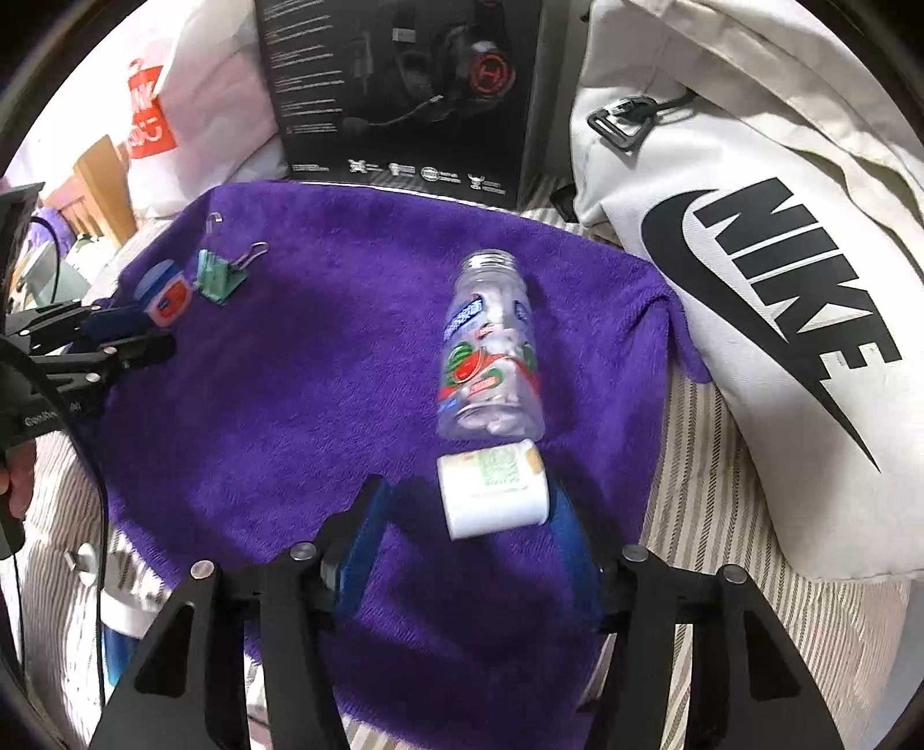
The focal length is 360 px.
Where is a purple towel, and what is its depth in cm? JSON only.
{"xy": [296, 389], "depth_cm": 14.8}
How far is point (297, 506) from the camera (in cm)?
12.4
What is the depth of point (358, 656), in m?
0.096
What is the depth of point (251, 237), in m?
0.198
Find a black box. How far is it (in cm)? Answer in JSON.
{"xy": [434, 97], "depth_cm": 16.3}
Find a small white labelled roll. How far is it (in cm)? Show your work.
Pixel: (492, 490)
Opposite edges: (442, 498), (546, 479)
Size in pixels = sqrt((546 - 442)^2 + (498 - 479)^2) = 106 px
Physical size ≈ 3.2 cm
Depth = focal length * physical size / size in pixels = 360 * 3.2 / 106 = 10.9 cm
